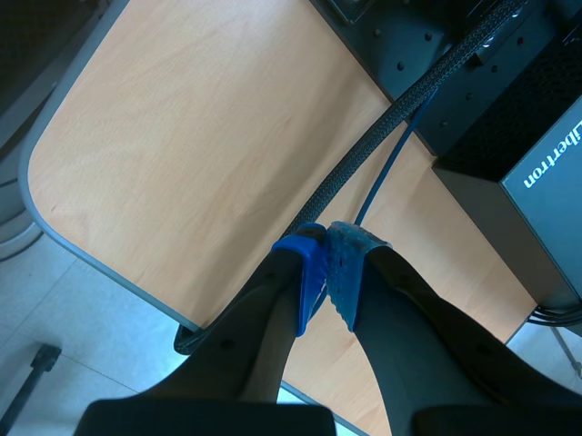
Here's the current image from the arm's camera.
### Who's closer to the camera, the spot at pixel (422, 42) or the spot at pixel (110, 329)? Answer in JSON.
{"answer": "spot at pixel (422, 42)"}

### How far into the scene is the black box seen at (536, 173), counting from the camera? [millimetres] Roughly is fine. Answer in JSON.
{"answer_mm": 239}

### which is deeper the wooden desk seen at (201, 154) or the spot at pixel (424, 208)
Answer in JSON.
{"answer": "spot at pixel (424, 208)"}

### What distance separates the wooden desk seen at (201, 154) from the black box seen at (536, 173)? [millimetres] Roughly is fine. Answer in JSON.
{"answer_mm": 231}

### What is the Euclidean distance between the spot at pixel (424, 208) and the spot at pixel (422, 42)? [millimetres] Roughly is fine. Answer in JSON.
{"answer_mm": 133}

